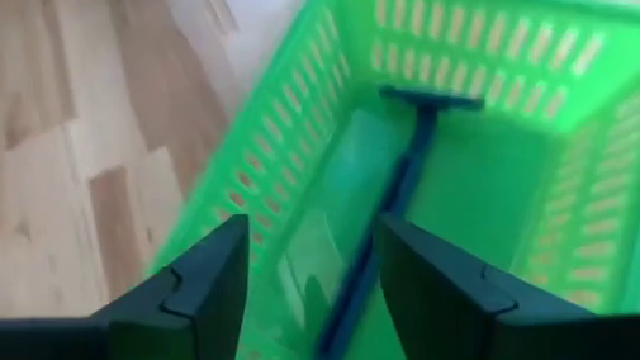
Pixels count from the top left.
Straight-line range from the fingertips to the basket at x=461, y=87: 4 inches.
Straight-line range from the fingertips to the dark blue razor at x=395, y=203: 2 inches.
